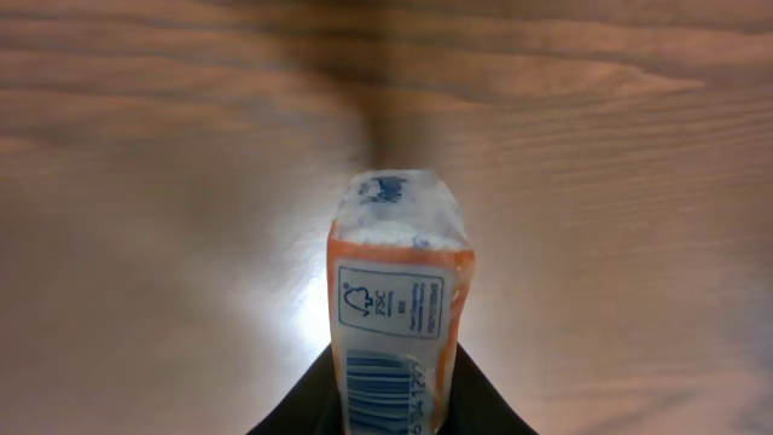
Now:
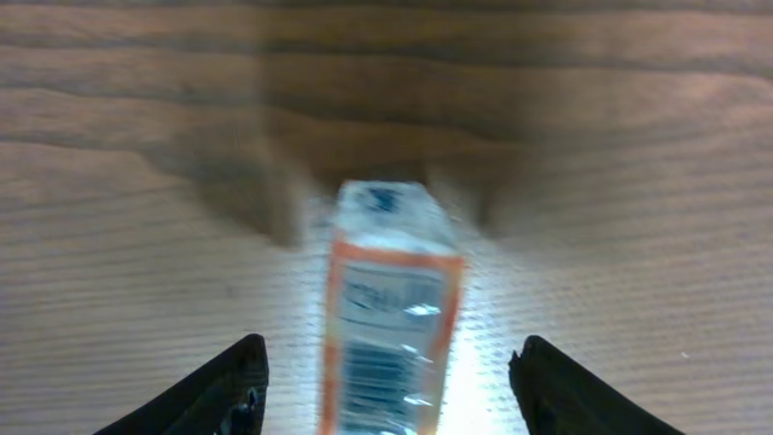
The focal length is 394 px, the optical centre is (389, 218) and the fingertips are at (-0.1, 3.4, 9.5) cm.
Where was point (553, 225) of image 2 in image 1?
[508, 161]
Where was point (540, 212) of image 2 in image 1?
[499, 152]
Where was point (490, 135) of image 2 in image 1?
[468, 98]
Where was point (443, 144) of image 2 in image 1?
[437, 103]
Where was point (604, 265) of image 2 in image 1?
[539, 190]
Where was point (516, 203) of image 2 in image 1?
[485, 145]
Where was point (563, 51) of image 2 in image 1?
[515, 44]
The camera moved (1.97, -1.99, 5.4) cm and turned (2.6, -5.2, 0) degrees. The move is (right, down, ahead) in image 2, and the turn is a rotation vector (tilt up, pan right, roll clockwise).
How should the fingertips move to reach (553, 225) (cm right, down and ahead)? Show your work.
In image 1: (508, 161)
Lens distortion: small
With the camera's turn undone = (508, 161) rotated by (-2.6, 5.2, 0) degrees = (547, 178)
Parallax in y = 178 - 225 = -47 px
Pixels from centre = 178 - 218 = -40 px
Depth = (focal length × move down - pixels from centre × move ahead) / parallax = (394 × (-1.99) - (-40) × 5.4) / (-47) = (-784.06 - (-216)) / (-47) = -568.06 / (-47) = 12.1 cm
Right of the camera = (x - centre x) × depth / focal length = (553 - 389) × 12.1 / 394 = 5.0 cm
Down from the camera = (y - centre y) × depth / focal length = (225 - 218) × 12.1 / 394 = 0.2 cm
Offset = (right, down, depth) - fingertips = (5.0, 0.2, 12.1) - (-0.1, 3.4, 9.5) = (5.1, -3.2, 2.6) cm
Would the fingertips close on that exact spot? no
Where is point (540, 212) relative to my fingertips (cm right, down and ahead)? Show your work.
In image 1: (499, 152)
Lens distortion: small
With the camera's turn undone = (499, 152) rotated by (-2.6, 5.2, 0) degrees = (538, 169)
Parallax in y = 169 - 212 = -43 px
Pixels from centre = 169 - 218 = -49 px
Depth = (focal length × move down - pixels from centre × move ahead) / parallax = (394 × (-1.99) - (-49) × 5.4) / (-43) = (-784.06 - (-264.6)) / (-43) = -519.46 / (-43) = 12.1 cm
Right of the camera = (x - centre x) × depth / focal length = (540 - 389) × 12.1 / 394 = 4.6 cm
Down from the camera = (y - centre y) × depth / focal length = (212 - 218) × 12.1 / 394 = -0.2 cm
Offset = (right, down, depth) - fingertips = (4.6, -0.2, 12.1) - (-0.1, 3.4, 9.5) = (4.7, -3.6, 2.6) cm
Would the fingertips close on that exact spot? no
